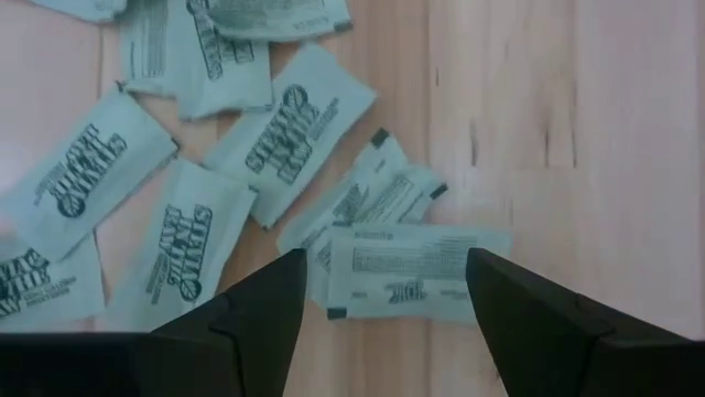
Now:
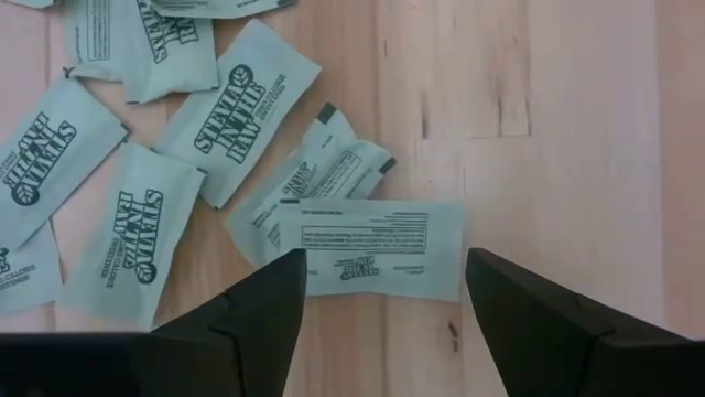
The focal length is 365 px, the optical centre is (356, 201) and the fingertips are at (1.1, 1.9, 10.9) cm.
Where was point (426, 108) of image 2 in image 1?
[475, 137]
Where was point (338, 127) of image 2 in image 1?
[391, 152]
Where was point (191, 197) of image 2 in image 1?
[241, 216]
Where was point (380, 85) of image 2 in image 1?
[432, 112]
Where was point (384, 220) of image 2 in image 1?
[434, 244]
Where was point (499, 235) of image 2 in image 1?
[544, 260]
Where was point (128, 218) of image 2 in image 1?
[175, 234]
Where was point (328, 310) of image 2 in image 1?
[375, 334]
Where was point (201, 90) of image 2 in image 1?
[254, 109]
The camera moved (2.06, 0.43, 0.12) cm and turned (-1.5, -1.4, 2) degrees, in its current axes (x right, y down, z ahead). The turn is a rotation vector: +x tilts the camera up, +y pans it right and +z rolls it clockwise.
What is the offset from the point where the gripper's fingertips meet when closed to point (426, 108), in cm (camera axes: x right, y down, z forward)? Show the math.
Same point in image 1: (475, 137)
Lens distortion: small
Corrected for the turn = (475, 137) rotated by (1.5, 1.4, -2) degrees = (483, 122)
Shift in x = 483 − 426 = 57 px
Pixels from centre = 483 − 356 = 127 px
Depth = (focal length × move right − pixels from centre × move ahead) ÷ shift = (365 × 2.06 − 127 × 0.12) ÷ 57 = (751.9 − 15.24) ÷ 57 = 736.66 ÷ 57 = 12.9 cm
Right of the camera = (x − centre x) × depth ÷ focal length = (426 − 356) × 12.9 ÷ 365 = 2.5 cm
Down from the camera = (y − centre y) × depth ÷ focal length = (108 − 201) × 12.9 ÷ 365 = -3.3 cm
From the fingertips = (right, down, depth) − fingertips = (2.5, -3.3, 12.9) − (1.1, 1.9, 10.9) = (1.4, -5.2, 2.0) cm
Would the fingertips close on that exact spot? no
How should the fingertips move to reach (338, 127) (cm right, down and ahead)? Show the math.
Same point in image 1: (391, 152)
Lens distortion: small
Corrected for the turn = (391, 152) rotated by (1.5, 1.4, -2) degrees = (398, 141)
Shift in x = 398 − 338 = 60 px
Pixels from centre = 398 − 356 = 42 px
Depth = (focal length × move right − pixels from centre × move ahead) ÷ shift = (365 × 2.06 − 42 × 0.12) ÷ 60 = (751.9 − 5.04) ÷ 60 = 746.86 ÷ 60 = 12.4 cm
Right of the camera = (x − centre x) × depth ÷ focal length = (338 − 356) × 12.4 ÷ 365 = -0.6 cm
Down from the camera = (y − centre y) × depth ÷ focal length = (127 − 201) × 12.4 ÷ 365 = -2.5 cm
From the fingertips = (right, down, depth) − fingertips = (-0.6, -2.5, 12.4) − (1.1, 1.9, 10.9) = (-1.7, -4.4, 1.5) cm
Would the fingertips close on that exact spot? no
